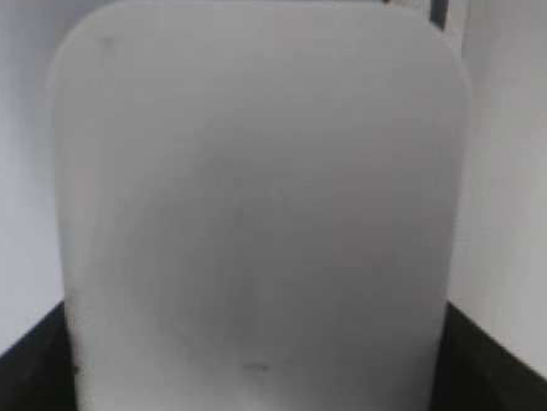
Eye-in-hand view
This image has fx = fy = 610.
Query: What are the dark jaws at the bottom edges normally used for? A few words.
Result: Gripping and holding things
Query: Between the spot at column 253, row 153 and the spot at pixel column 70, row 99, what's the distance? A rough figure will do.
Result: 0.03 m
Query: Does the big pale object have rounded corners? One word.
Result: Yes
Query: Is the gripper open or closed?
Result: Open, fingers apart
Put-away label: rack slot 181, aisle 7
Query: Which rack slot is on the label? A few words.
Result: Slot 181
